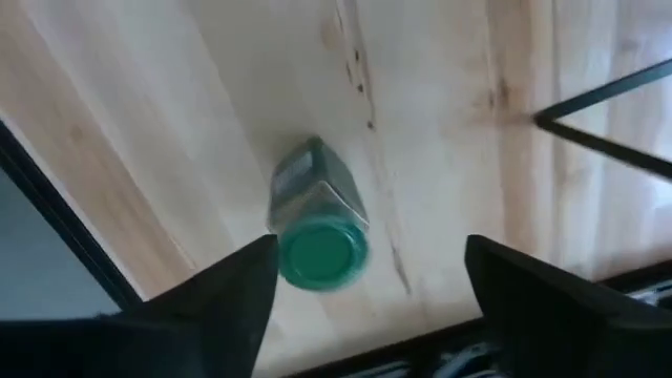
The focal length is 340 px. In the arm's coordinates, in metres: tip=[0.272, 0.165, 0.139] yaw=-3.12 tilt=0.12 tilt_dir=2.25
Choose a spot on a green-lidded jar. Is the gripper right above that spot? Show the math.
Green-lidded jar: pixel (314, 223)
Spot straight below the gripper: (342, 126)
Gap right in the picture ≈ -0.019 m
Gap up in the picture ≈ -0.014 m
Picture right, in the arm's axes = (cos(yaw), sin(yaw)) = (cos(-3.12), sin(-3.12)) = (-1.000, -0.022)
Picture up, in the arm's axes = (-sin(yaw), cos(yaw)) = (0.022, -1.000)
Move = gap right × picture right + gap up × picture up = -0.019 × (-1.000, -0.022) + (-0.014) × (0.022, -1.000) = (0.019, 0.014) m
New position = tip + move = (0.272, 0.165) + (0.019, 0.014) = (0.291, 0.179) m
Distance to move = √(0.019² + 0.014²) = 0.024 m
Lined up (within 0.02 m)? 0.024 ≥ 0.02, so no
